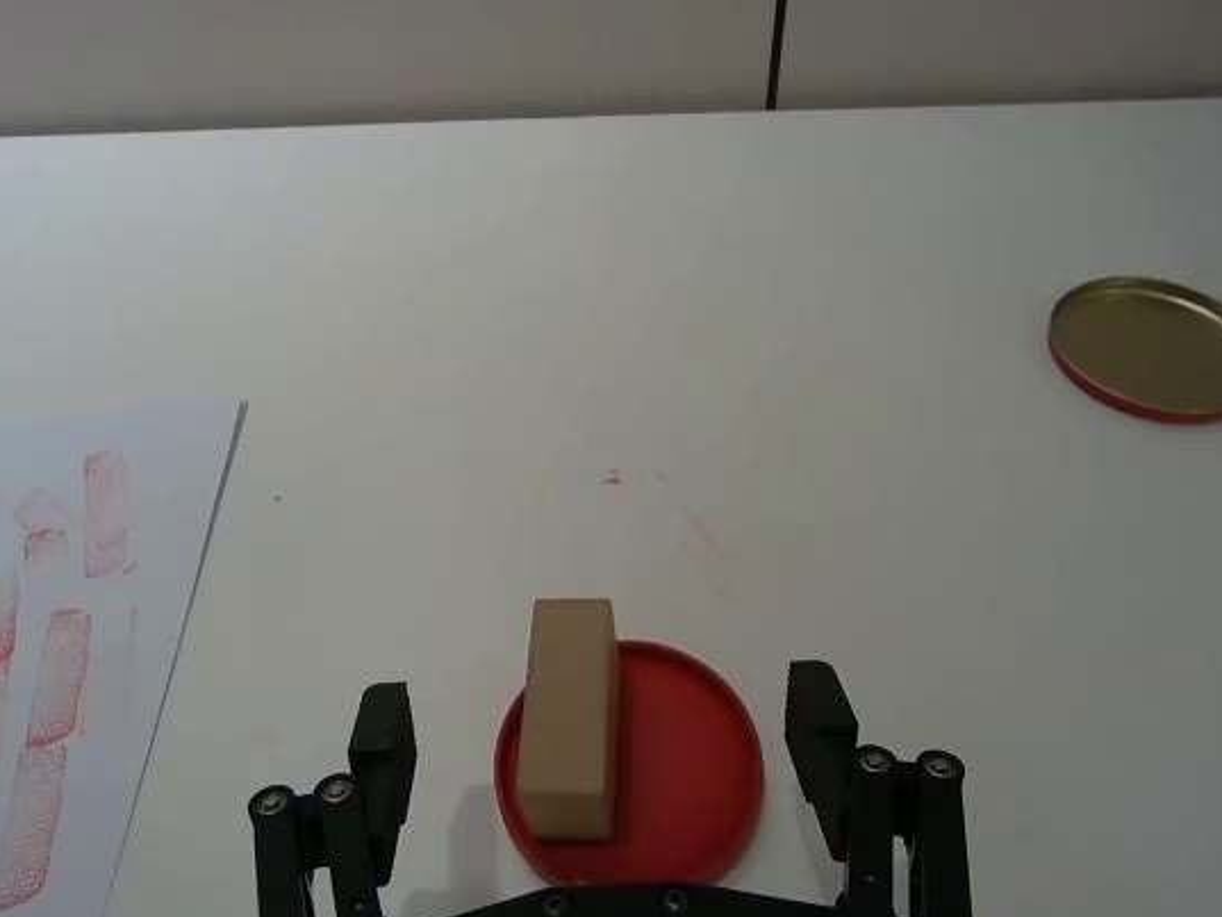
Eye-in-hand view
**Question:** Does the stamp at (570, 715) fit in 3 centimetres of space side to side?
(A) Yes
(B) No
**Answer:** (A)

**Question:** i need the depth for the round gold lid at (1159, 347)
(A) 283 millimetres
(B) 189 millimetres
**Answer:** (A)

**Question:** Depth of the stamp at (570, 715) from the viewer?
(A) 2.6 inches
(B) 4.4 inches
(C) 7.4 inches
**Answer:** (C)

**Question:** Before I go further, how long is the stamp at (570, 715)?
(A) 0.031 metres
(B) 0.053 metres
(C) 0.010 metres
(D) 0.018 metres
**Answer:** (B)

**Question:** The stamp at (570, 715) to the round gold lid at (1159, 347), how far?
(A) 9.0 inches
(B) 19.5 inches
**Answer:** (A)

